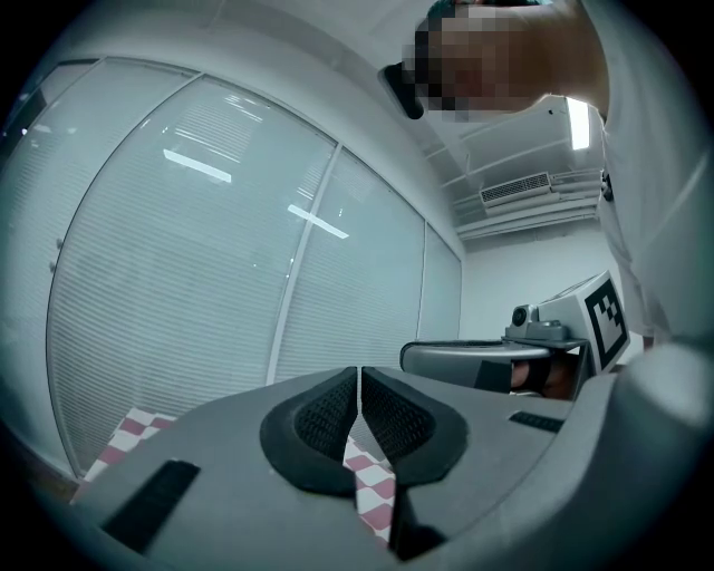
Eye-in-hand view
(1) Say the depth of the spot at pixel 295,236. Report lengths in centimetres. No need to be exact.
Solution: 76
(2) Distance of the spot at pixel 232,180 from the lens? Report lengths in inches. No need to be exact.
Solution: 23
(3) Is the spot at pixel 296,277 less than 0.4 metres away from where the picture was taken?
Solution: Nope.
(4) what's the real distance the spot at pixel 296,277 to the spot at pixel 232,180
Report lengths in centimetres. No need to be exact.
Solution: 54
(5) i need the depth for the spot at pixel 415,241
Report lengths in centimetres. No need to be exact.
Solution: 143
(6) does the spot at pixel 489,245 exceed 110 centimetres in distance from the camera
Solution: Yep.
